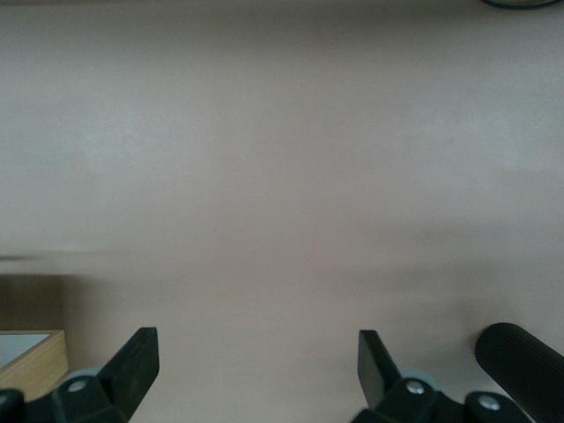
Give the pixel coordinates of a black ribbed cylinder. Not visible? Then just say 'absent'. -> (525, 356)
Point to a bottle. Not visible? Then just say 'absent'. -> absent
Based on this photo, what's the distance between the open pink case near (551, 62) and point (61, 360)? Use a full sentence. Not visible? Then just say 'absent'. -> absent
